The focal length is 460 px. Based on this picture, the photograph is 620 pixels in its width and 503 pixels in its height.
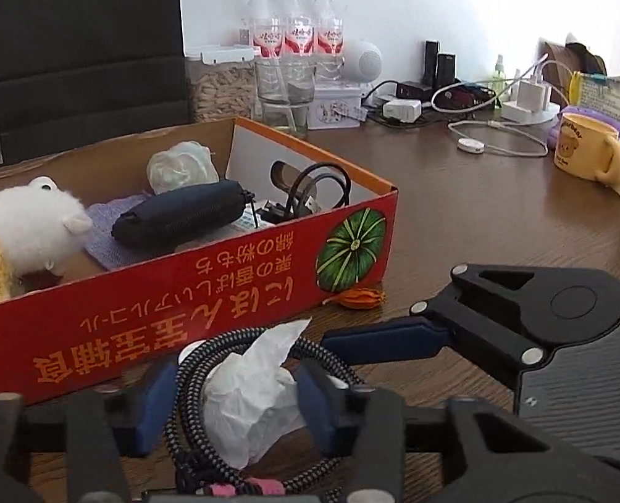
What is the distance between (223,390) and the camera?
153 mm

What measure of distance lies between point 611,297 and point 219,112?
0.580m

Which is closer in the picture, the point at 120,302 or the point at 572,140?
the point at 120,302

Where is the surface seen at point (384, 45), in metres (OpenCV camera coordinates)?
(0.158, -0.404, 0.846)

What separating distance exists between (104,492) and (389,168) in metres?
0.533

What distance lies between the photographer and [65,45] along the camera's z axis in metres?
0.467

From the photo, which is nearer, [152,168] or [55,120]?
[152,168]

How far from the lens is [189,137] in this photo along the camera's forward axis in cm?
43.1

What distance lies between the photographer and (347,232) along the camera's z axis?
0.284 metres

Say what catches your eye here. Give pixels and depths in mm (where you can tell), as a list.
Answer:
- crumpled white tissue (260, 389): 152 mm
- coiled black-and-white braided cable (195, 398)
- dark brown wooden table (488, 225): 431 mm

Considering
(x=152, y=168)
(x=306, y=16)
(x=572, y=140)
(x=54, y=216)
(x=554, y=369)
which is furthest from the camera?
(x=306, y=16)

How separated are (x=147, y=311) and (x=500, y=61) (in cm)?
100.8

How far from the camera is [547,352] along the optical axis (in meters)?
0.138

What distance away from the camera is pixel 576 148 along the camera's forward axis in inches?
22.97

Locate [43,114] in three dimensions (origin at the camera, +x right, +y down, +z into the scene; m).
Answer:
(-0.324, -0.174, 0.485)

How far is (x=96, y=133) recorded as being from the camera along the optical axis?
534 millimetres

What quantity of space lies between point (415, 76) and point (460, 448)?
95.8 centimetres

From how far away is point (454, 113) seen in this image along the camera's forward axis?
2.710 ft
